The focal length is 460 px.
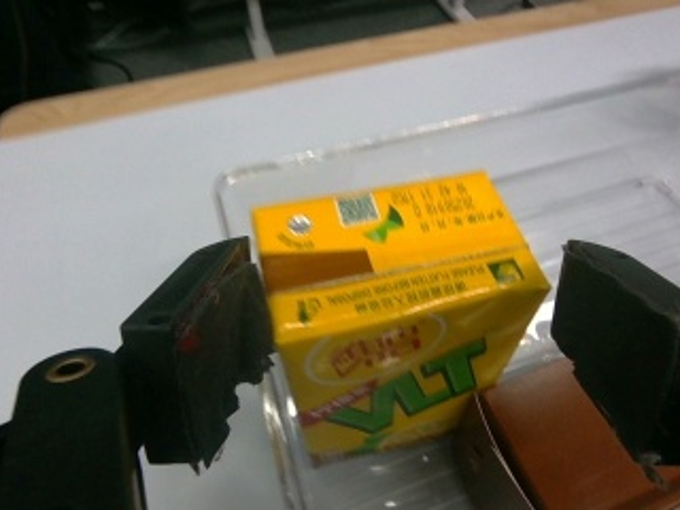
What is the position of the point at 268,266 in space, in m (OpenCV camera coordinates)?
(-0.015, 0.003, 0.100)

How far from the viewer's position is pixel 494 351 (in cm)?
12.3

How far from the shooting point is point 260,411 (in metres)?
0.201

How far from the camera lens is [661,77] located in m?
0.348

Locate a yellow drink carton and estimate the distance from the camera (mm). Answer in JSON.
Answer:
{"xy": [396, 319], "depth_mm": 99}

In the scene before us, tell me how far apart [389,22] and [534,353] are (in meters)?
1.766

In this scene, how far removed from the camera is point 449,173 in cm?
29.0

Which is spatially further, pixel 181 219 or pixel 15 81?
pixel 15 81

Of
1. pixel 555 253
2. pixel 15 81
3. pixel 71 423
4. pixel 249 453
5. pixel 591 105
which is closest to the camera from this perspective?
pixel 71 423

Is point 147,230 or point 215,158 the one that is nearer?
point 147,230

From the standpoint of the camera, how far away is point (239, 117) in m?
0.335

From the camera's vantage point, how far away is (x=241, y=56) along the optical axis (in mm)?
1602

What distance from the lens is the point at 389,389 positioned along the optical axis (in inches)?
5.11

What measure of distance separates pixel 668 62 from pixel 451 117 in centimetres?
20.1

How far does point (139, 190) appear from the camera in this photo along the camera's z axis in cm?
29.2

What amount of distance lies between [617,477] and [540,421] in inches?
0.92

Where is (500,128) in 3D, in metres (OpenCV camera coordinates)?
(0.112, -0.088, 0.316)

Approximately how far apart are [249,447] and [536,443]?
11.6 cm
